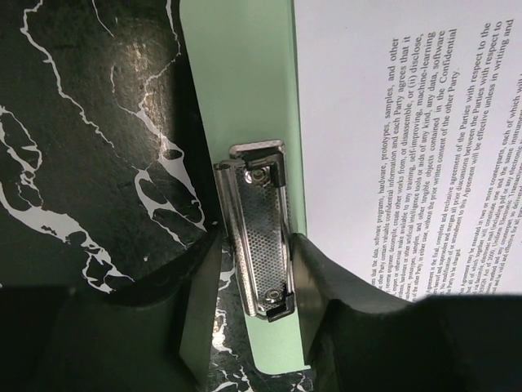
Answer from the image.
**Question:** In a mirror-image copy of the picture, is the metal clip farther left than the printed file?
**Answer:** no

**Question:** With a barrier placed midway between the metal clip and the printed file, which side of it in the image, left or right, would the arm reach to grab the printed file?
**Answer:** right

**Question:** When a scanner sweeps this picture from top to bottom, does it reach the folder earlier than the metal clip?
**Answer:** yes

